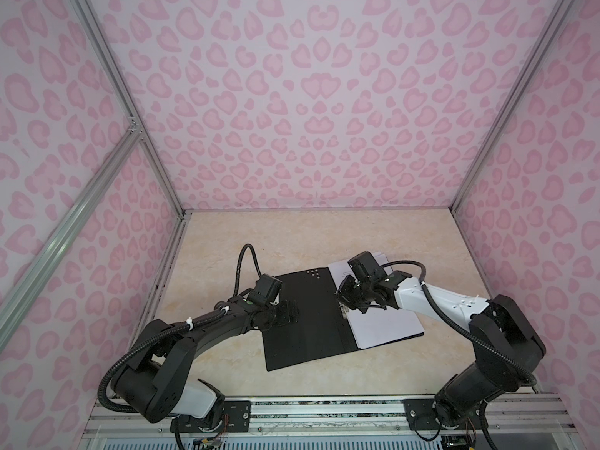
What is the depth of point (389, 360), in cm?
84.4
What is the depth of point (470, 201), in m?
1.167
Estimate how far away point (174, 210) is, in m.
1.231
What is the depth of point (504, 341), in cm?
45.2
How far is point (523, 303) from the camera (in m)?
0.901
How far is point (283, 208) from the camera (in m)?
1.266
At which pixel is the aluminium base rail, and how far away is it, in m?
(507, 417), 0.747 m
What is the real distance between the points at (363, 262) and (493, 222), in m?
0.643
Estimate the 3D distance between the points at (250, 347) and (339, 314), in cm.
29.6
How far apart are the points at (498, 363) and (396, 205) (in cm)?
88.2
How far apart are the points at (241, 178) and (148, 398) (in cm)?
86.1
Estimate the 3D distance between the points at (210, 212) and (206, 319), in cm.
77.5
